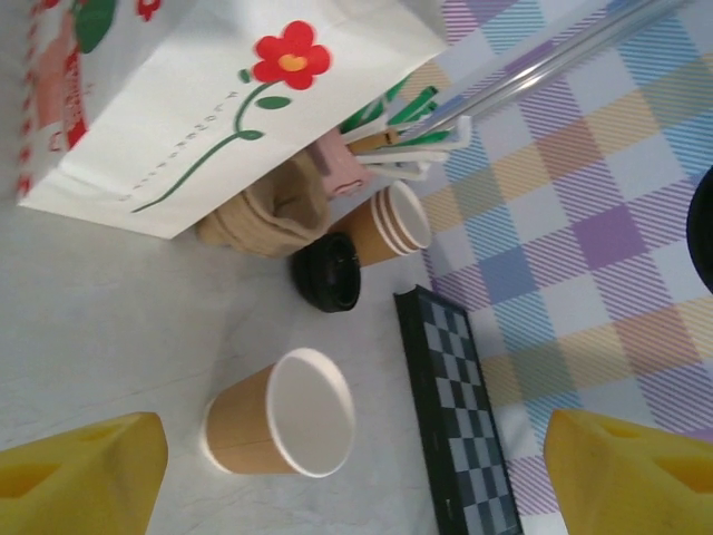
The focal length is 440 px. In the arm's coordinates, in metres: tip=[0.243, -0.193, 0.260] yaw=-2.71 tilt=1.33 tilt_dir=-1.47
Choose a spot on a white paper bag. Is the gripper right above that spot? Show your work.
White paper bag: pixel (162, 105)
Where the gripper would land: left of the picture
Gap right in the picture ≈ -0.041 m (measured parallel to the ground, though from here the point appears right of the landing spot)
Gap up in the picture ≈ 0.183 m
Picture right, in the arm's axes = (cos(yaw), sin(yaw)) = (cos(-2.71), sin(-2.71)) = (-0.908, -0.418)
Picture up, in the arm's axes = (-sin(yaw), cos(yaw)) = (0.418, -0.908)
Move = gap right * picture right + gap up * picture up = -0.041 * (-0.908, -0.418) + 0.183 * (0.418, -0.908) = (0.114, -0.149) m
Goal = tip + move = (0.243, -0.193) + (0.114, -0.149) = (0.357, -0.342) m
Distance to move = sqrt(0.114^2 + (-0.149)^2) = 0.188 m
Lined up (within 0.02 m)? 0.188 >= 0.02, so no
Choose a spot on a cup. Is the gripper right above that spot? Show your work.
Cup: pixel (310, 426)
Where the gripper would land: left of the picture
Gap right in the picture ≈ 0.167 m
Gap up in the picture ≈ 0.092 m
Picture right, in the arm's axes = (cos(yaw), sin(yaw)) = (cos(-2.71), sin(-2.71)) = (-0.908, -0.418)
Picture up, in the arm's axes = (-sin(yaw), cos(yaw)) = (0.418, -0.908)
Move = gap right * picture right + gap up * picture up = 0.167 * (-0.908, -0.418) + 0.092 * (0.418, -0.908) = (-0.113, -0.153) m
Goal = tip + move = (0.243, -0.193) + (-0.113, -0.153) = (0.130, -0.346) m
Distance to move = sqrt((-0.113)^2 + (-0.153)^2) = 0.190 m
Lined up (within 0.02 m)? 0.190 >= 0.02, so no
